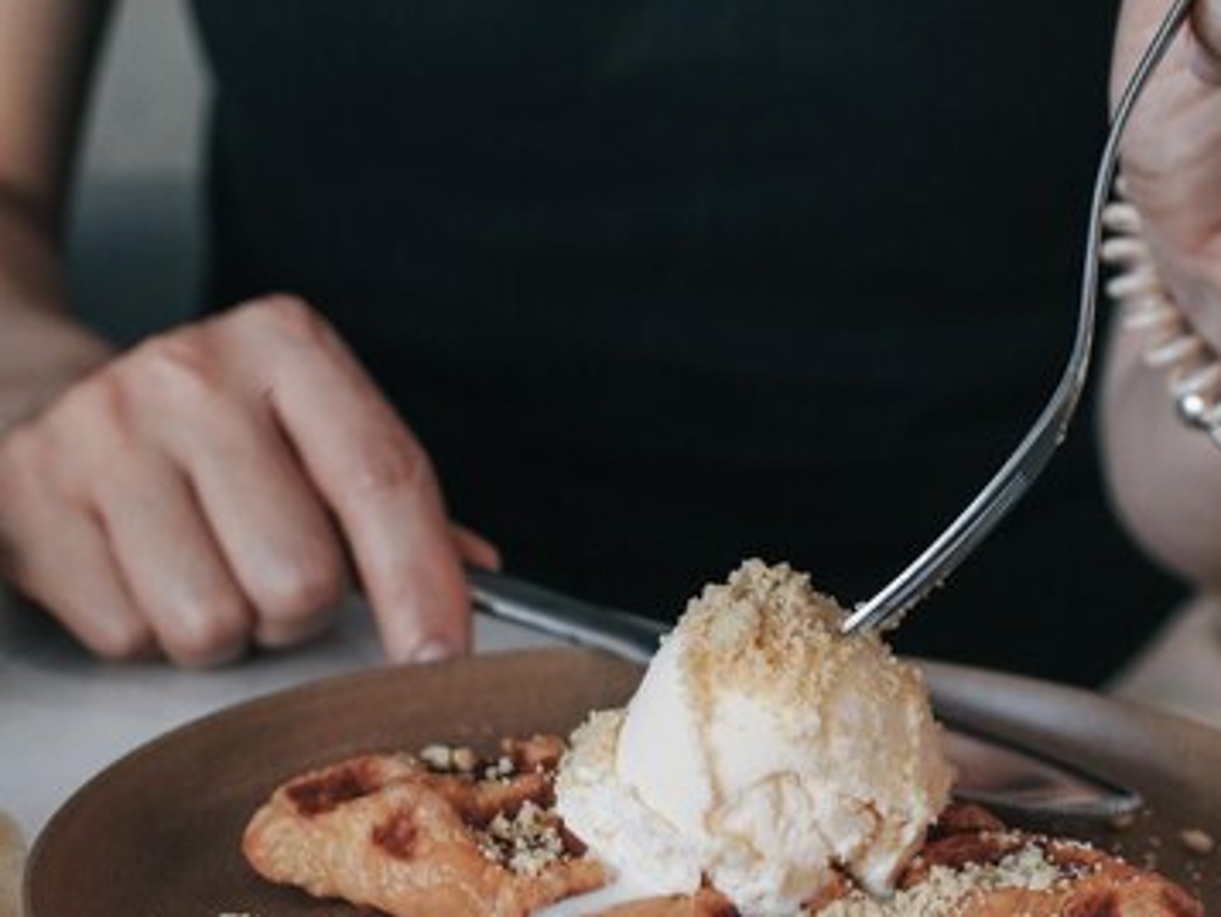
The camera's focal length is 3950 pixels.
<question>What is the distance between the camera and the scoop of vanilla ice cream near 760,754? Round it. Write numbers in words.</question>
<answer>Sixty-eight centimetres.</answer>
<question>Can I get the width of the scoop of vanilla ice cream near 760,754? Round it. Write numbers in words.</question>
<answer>Seven centimetres.</answer>
